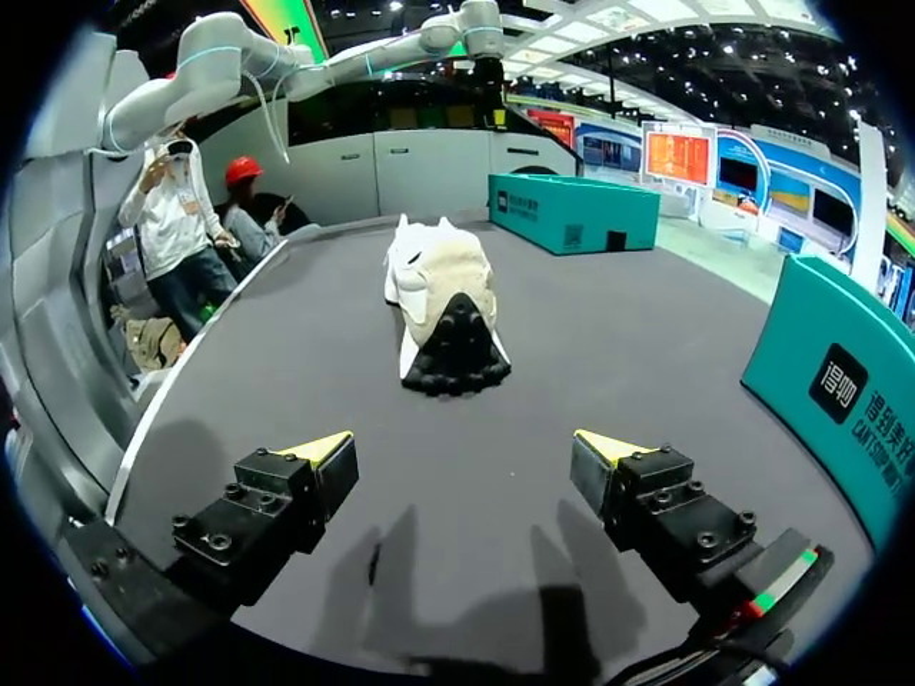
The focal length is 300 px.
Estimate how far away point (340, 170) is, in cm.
215.1
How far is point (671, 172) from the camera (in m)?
4.456
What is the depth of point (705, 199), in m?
4.081
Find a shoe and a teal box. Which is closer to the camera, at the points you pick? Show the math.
Shoe: at (436, 265), depth ≈ 20.9 cm
Teal box: at (574, 215), depth ≈ 51.2 cm
Depths: 20.9 < 51.2
Closer: shoe
